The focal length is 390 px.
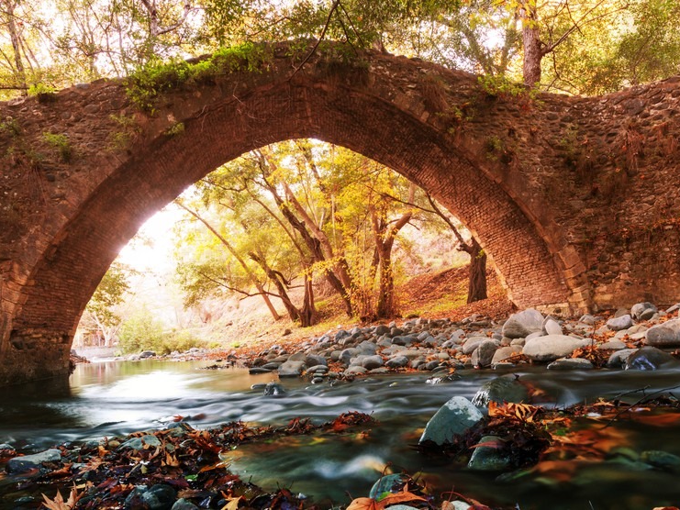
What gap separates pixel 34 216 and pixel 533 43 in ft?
37.2

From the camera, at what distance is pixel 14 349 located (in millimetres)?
5933

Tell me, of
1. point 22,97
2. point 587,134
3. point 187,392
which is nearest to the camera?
point 187,392

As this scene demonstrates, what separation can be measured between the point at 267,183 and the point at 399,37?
6226 mm

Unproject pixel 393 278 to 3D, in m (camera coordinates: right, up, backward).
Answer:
(1.49, -0.66, -11.06)

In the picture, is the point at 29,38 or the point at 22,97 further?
the point at 29,38

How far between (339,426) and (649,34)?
12.8 metres

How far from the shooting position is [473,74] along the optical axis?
7.85 meters

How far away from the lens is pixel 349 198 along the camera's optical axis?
33.3 feet

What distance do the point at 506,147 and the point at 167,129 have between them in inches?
244

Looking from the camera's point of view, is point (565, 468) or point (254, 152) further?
point (254, 152)

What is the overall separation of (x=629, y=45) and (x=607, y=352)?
10287mm

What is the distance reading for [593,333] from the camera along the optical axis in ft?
16.2

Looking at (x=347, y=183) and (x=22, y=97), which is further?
(x=347, y=183)

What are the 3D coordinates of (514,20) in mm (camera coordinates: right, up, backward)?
(5106, 6893, -11673)

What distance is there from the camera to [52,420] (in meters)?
3.52

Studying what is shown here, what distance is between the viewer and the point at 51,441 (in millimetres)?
2685

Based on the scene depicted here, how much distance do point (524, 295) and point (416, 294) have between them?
23.8ft

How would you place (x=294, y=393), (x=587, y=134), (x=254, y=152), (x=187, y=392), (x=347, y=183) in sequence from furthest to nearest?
(x=254, y=152)
(x=347, y=183)
(x=587, y=134)
(x=187, y=392)
(x=294, y=393)

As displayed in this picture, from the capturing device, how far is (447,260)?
20.0 meters

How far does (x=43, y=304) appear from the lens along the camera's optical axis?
6418 millimetres

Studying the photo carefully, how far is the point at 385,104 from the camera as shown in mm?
7371

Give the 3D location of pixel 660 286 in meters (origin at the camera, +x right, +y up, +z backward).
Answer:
(5.29, -0.53, -6.68)
